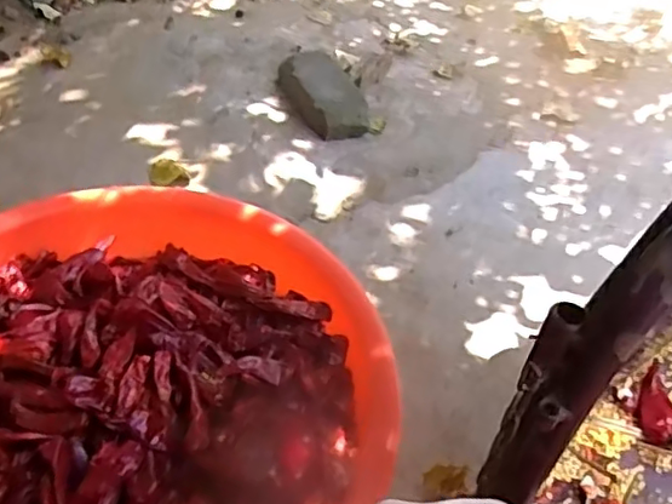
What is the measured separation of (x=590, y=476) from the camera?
1.432 ft

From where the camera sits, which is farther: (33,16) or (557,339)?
(33,16)

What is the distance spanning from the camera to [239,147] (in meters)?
1.210

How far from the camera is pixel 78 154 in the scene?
1186 mm

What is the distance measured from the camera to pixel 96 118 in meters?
1.238

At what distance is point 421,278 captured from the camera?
1095 mm

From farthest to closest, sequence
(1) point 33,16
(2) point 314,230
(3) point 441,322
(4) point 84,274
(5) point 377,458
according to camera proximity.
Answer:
(1) point 33,16 > (2) point 314,230 > (3) point 441,322 > (4) point 84,274 > (5) point 377,458

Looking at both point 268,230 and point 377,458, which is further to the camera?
point 268,230

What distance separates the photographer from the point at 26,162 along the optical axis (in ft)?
3.814

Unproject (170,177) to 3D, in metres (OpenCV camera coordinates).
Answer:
(-0.280, -0.125, 1.129)

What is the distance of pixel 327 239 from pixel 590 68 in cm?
85.3

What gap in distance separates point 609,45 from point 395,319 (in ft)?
3.325

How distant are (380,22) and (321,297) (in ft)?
3.425

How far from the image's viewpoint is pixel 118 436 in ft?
2.123

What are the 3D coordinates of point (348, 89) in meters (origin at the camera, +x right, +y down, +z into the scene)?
(0.023, -0.316, 1.313)

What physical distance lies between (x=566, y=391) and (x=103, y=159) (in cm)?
102.8

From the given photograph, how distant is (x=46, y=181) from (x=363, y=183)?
55.5 centimetres

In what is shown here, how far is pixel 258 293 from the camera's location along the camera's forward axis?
768 millimetres

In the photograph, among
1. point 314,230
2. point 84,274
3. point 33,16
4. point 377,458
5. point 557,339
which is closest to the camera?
point 557,339

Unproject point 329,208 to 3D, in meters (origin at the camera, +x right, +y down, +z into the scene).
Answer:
(-0.011, -0.074, 1.169)

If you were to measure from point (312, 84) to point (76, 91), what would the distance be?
45.6 centimetres

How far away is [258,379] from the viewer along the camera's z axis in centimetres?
68.1

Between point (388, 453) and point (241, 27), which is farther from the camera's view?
point (241, 27)
